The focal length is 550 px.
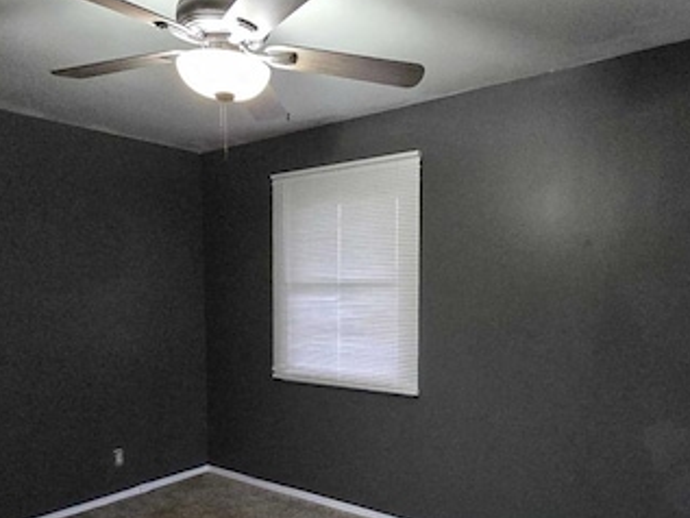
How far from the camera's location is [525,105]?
2748 millimetres

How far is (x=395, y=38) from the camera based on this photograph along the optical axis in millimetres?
2387

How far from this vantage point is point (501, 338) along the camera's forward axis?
2733 millimetres

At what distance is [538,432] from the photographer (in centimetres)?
256

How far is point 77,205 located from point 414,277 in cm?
219

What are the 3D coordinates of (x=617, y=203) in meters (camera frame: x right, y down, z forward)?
(1.25, -0.24, 2.41)

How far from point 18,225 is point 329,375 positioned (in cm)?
201

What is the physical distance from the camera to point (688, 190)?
2207 mm

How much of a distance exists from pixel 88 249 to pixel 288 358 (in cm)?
144

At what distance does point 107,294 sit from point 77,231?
43 cm

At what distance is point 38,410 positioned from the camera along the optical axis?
3.46m

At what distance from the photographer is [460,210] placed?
293 cm

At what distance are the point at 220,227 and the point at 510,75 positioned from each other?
2.38 m

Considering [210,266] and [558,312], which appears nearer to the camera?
[558,312]

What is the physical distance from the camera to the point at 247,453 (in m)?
3.96

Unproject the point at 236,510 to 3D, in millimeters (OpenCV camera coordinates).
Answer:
(-666, 1607, 3418)

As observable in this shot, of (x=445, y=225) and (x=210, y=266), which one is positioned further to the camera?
(x=210, y=266)

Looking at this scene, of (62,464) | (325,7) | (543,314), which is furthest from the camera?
(62,464)

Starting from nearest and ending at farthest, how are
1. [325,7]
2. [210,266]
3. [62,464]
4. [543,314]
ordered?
[325,7] < [543,314] < [62,464] < [210,266]

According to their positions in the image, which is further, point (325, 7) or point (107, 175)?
point (107, 175)

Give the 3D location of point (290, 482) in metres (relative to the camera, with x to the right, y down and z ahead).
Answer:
(-0.35, 1.54, 3.67)

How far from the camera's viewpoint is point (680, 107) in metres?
2.26

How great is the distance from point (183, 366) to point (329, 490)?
1.47m
